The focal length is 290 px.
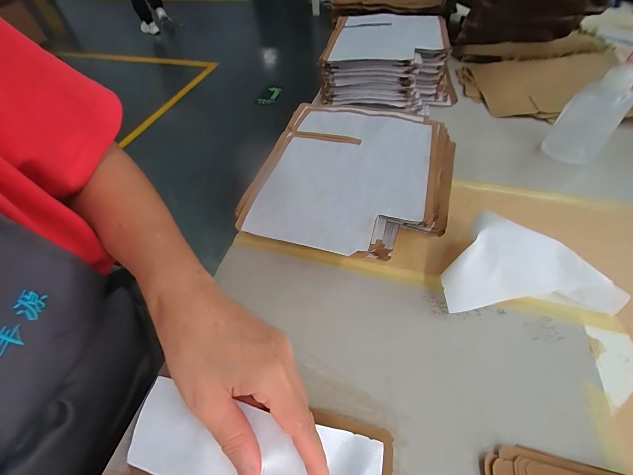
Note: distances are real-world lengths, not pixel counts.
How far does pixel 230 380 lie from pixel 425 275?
0.220 metres

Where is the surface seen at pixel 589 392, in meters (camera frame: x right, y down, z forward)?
(0.223, 0.126, 0.240)

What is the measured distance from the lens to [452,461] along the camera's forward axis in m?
0.216

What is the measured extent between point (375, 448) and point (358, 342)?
83 mm

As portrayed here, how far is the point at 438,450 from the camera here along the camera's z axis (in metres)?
0.221

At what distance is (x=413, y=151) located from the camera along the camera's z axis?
14.39 inches

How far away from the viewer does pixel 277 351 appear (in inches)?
7.68

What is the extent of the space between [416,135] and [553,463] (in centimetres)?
34.9

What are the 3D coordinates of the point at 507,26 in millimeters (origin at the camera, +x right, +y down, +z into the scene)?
(360, -398, 553)

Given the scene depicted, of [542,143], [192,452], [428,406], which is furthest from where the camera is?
[542,143]

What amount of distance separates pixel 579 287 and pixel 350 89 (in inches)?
16.45

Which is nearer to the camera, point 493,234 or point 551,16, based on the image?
point 493,234

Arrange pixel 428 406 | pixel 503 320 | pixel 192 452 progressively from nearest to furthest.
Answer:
pixel 192 452 < pixel 428 406 < pixel 503 320

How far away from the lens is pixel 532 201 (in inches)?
14.81

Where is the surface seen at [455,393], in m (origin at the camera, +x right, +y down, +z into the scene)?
(0.117, 0.131, 0.247)

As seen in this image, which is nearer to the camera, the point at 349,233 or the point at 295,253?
the point at 349,233

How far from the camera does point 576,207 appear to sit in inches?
14.25

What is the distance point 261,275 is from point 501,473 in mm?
257

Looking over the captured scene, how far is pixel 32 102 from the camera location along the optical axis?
187 millimetres

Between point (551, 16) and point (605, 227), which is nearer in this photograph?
point (605, 227)

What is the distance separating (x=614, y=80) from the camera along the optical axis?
0.348 m

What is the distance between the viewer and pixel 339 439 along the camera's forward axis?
0.221m
